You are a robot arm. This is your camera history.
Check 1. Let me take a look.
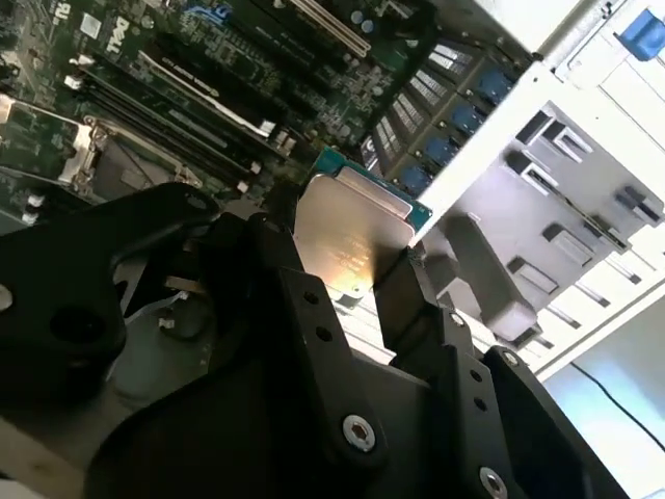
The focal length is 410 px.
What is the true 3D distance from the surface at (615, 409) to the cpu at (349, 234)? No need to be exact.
25 inches

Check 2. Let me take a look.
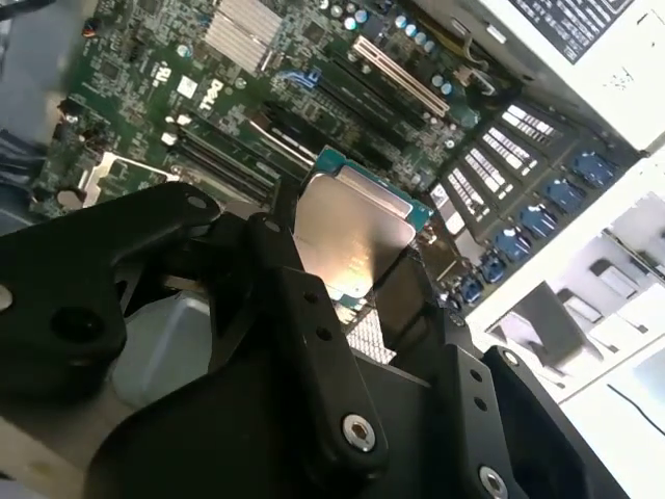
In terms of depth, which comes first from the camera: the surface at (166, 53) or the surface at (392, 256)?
the surface at (392, 256)

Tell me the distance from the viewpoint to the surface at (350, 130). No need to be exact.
13 inches

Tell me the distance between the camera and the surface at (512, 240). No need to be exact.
10 inches

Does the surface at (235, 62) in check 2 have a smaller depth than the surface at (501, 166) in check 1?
yes

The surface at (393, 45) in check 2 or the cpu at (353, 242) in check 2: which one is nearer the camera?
the cpu at (353, 242) in check 2

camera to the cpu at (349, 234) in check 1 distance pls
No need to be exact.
6 inches

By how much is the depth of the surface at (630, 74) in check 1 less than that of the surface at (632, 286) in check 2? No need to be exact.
4 inches

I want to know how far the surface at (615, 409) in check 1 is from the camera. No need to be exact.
23 inches

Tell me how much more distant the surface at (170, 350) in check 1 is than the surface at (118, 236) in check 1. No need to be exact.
11 inches

